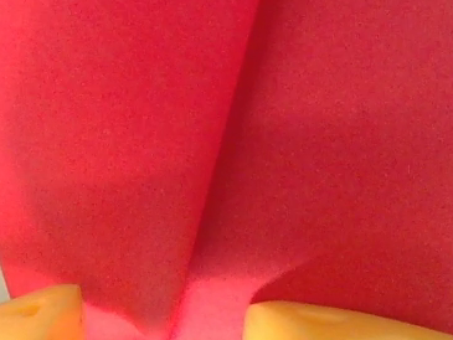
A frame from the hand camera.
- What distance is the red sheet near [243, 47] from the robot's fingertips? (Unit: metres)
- 0.05m
